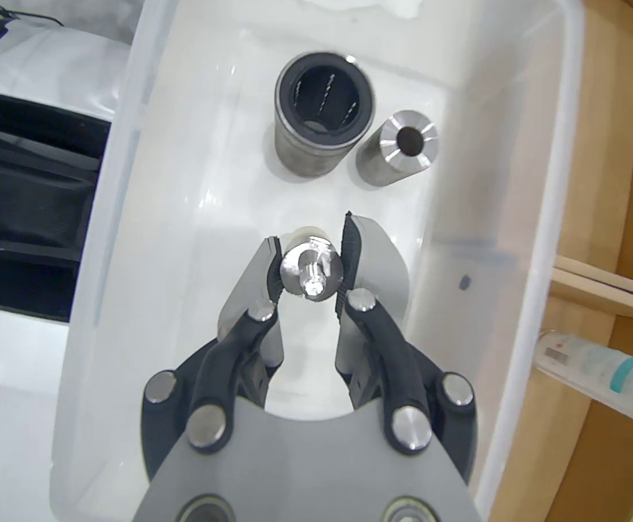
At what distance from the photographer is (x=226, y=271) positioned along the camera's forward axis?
0.200 meters

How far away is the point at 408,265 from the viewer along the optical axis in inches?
8.67

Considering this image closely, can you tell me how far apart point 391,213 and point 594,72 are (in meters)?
0.258

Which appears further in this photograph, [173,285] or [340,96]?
[173,285]

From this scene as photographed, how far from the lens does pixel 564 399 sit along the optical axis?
0.826ft

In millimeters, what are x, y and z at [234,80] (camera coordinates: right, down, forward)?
(-61, -131, 186)

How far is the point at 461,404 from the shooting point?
68 mm

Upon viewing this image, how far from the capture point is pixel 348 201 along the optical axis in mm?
207

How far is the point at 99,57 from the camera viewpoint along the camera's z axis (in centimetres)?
36.3

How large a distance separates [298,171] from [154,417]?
0.523ft

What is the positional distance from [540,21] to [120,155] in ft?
0.721

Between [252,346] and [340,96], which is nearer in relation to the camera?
[252,346]

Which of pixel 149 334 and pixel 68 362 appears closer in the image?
pixel 68 362

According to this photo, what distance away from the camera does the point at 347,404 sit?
22.5 cm

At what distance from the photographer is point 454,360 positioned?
0.548ft

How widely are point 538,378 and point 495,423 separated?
6.55 inches

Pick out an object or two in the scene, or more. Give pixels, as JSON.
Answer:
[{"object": "clear tub", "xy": [564, 120]}]

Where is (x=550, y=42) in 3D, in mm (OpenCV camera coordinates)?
(125, -116, 122)
